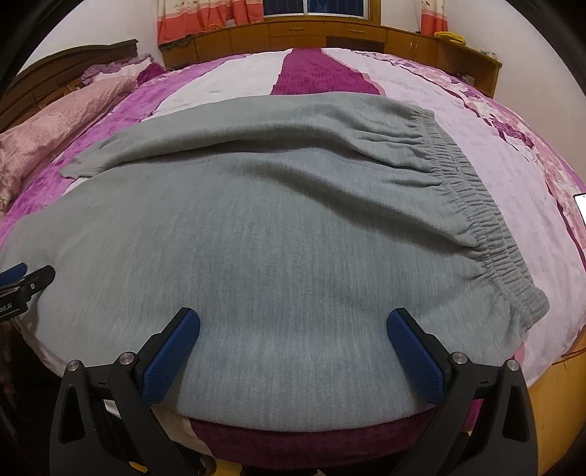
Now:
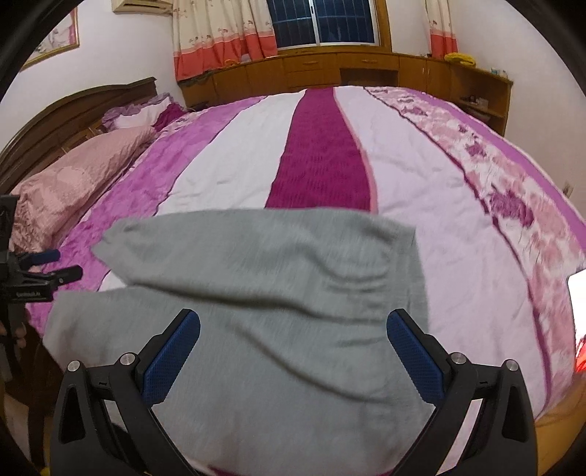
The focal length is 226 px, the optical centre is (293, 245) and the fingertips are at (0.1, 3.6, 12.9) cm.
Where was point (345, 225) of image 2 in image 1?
[363, 102]
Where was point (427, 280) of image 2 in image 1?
[461, 147]
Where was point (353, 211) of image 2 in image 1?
[369, 94]
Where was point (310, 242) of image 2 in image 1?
[331, 104]
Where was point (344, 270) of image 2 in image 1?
[375, 126]
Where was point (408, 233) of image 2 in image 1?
[429, 113]
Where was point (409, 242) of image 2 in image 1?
[432, 119]
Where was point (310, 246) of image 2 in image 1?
[331, 107]
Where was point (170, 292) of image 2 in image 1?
[149, 159]
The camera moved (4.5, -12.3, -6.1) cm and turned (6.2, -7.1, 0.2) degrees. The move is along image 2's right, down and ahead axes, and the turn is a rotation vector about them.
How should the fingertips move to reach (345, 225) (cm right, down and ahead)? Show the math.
Match in image 1: (363, 102)
Lens distortion: too large to triangulate
Depth by eye ≈ 29.0 cm
Right of the camera ≈ 6.9 cm
Down from the camera ≈ -2.7 cm
From the fingertips = (right, down, depth) - fingertips = (6.9, -2.7, 29.0) - (0.1, 3.6, 12.9) = (6.8, -6.3, 16.1) cm
If I closed now, would that point be between the fingertips? no
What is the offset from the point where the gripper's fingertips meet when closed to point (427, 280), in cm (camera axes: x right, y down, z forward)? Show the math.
Match in image 1: (461, 147)
Lens distortion: too large to triangulate
Depth by eye ≈ 22.2 cm
Right of the camera ≈ 15.3 cm
Down from the camera ≈ 3.9 cm
From the fingertips = (right, down, depth) - fingertips = (15.3, 3.9, 22.2) - (0.1, 3.6, 12.9) = (15.2, 0.3, 9.3) cm
If I closed now, would that point be between the fingertips? no
